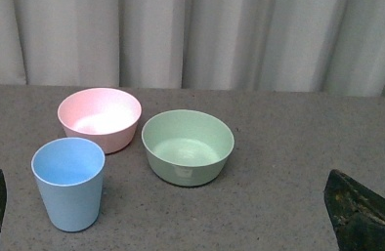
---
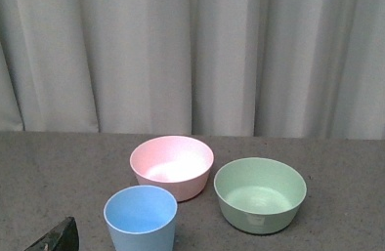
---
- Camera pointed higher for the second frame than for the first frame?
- Yes.
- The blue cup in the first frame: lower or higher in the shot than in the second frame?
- Higher.
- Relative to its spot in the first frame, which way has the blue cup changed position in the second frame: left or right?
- Right.
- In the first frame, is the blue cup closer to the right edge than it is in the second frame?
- No.
